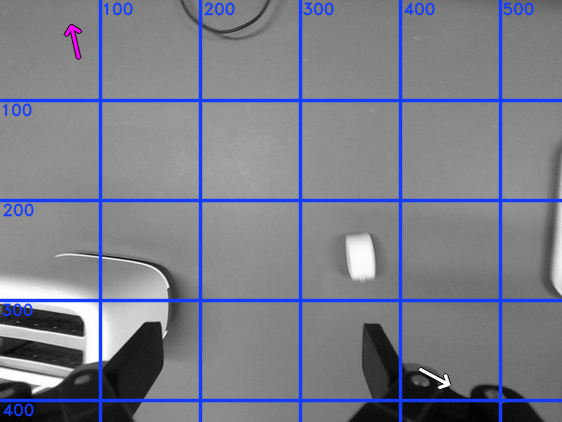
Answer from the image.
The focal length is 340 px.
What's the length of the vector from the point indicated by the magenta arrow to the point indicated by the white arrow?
~80.4 cm
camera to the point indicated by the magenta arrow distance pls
~54.7 cm
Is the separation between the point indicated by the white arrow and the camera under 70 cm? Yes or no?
yes
